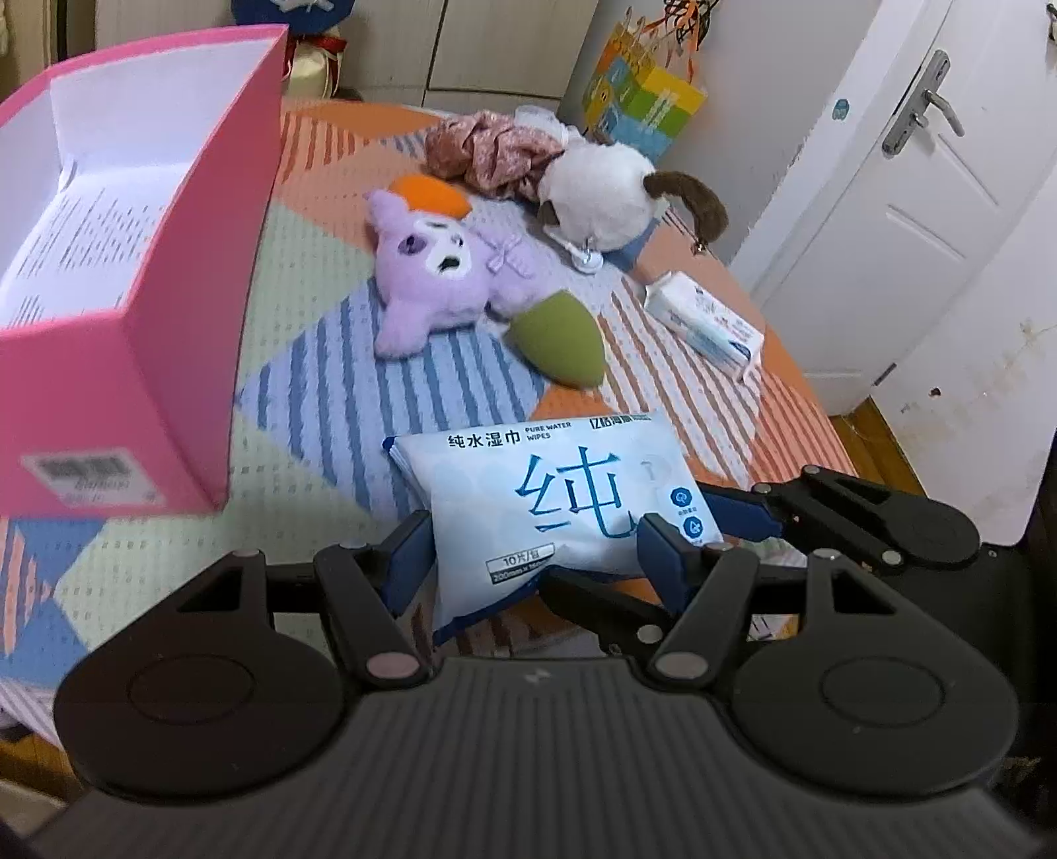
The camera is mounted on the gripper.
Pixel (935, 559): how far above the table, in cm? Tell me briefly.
Its height is 10.0 centimetres.
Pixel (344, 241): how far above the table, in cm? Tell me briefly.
It's 0.0 centimetres up.
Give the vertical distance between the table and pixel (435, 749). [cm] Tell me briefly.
It's 12.3 centimetres up.
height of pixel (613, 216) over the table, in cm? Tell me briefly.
Its height is 5.1 centimetres.
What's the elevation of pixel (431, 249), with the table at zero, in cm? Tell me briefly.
It's 3.6 centimetres up.
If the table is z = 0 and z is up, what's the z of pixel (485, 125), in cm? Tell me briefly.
It's 5.8 centimetres up.
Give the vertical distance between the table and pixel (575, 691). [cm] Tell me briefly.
Its height is 12.2 centimetres.
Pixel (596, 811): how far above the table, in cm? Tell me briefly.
It's 13.3 centimetres up.
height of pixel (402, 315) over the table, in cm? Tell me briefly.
Its height is 2.3 centimetres.
